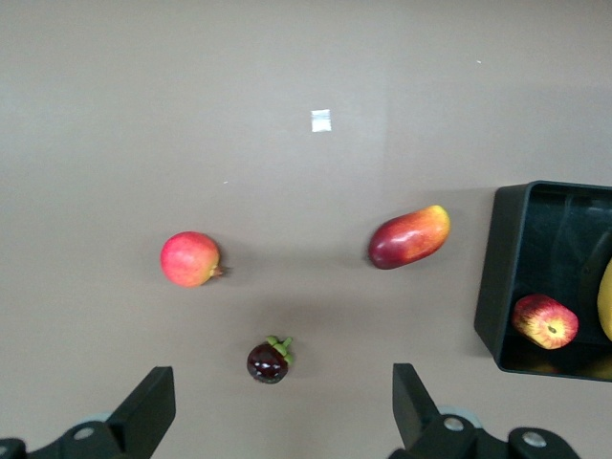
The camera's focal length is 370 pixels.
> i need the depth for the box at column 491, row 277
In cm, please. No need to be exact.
Roughly 51 cm.
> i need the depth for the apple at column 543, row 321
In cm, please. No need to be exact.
Roughly 49 cm.
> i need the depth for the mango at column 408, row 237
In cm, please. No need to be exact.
Roughly 49 cm.
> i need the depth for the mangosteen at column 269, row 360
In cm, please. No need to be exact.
Roughly 53 cm.
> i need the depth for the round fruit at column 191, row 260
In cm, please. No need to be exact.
Roughly 49 cm.
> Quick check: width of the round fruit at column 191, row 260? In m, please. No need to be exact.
Roughly 0.08 m.
